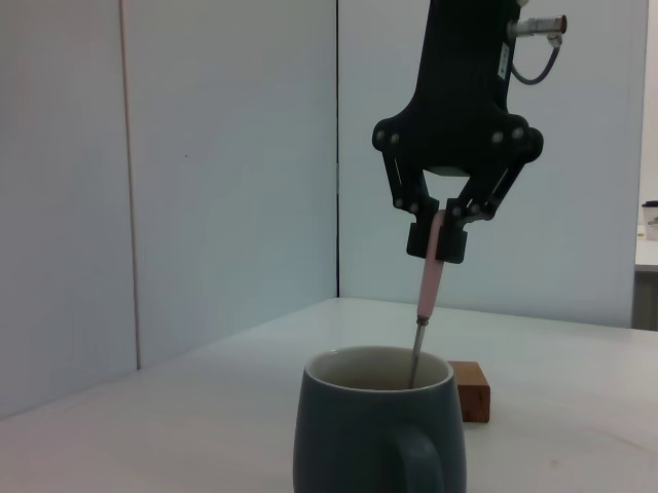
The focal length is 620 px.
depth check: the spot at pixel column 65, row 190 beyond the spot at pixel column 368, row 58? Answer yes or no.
no
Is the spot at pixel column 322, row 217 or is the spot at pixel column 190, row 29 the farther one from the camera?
the spot at pixel column 322, row 217
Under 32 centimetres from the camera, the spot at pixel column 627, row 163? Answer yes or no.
no
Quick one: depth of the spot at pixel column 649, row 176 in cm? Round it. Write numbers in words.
two hundred one centimetres
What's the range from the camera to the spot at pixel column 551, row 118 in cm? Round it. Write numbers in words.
seventy-eight centimetres
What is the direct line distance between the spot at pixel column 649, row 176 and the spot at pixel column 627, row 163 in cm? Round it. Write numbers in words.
one hundred forty-four centimetres
